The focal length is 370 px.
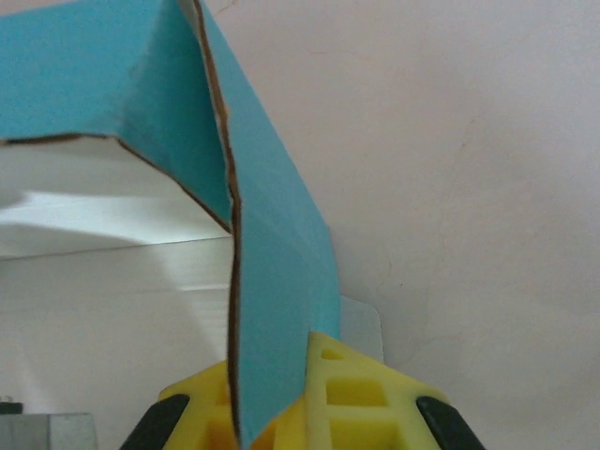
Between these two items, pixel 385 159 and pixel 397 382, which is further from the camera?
pixel 385 159

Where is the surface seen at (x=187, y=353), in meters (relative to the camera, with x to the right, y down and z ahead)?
(-0.051, 0.059, 0.169)

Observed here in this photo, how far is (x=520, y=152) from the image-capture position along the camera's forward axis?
15.5 cm

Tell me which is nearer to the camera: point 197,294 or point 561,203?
point 561,203

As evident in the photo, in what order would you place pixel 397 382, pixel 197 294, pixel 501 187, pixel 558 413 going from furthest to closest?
pixel 197 294 → pixel 501 187 → pixel 558 413 → pixel 397 382

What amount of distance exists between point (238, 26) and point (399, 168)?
12.5cm

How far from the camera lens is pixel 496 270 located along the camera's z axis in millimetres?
146

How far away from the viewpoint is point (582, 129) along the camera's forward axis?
0.151 metres

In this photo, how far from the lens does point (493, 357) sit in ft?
0.458

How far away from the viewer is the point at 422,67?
0.175 m

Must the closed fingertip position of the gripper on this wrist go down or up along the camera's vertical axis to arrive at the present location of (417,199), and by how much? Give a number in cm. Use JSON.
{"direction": "up", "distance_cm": 4.5}

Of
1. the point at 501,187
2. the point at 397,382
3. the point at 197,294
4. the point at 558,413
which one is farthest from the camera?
the point at 197,294

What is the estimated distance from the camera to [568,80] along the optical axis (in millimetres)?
157

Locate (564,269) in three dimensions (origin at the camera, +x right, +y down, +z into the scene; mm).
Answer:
(103, 17, 141)

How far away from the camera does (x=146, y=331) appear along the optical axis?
177 mm

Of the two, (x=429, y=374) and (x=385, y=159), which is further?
(x=385, y=159)

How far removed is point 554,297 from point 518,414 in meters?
0.045

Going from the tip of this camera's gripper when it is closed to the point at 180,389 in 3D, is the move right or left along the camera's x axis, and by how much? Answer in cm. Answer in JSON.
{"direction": "left", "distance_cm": 2.3}

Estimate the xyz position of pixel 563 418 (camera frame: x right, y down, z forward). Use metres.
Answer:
(0.095, 0.069, 0.130)

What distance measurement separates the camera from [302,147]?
18.0 cm

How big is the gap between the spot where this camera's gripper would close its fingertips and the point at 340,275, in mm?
70

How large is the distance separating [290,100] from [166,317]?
0.123 meters

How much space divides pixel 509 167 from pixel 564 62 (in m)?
0.054

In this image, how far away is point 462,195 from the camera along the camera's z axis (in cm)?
15.6

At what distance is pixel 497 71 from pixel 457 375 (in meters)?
0.133

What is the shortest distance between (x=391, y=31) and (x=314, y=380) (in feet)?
0.575

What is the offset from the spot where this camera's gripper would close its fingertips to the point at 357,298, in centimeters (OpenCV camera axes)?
(2.4, -0.2, 6.3)
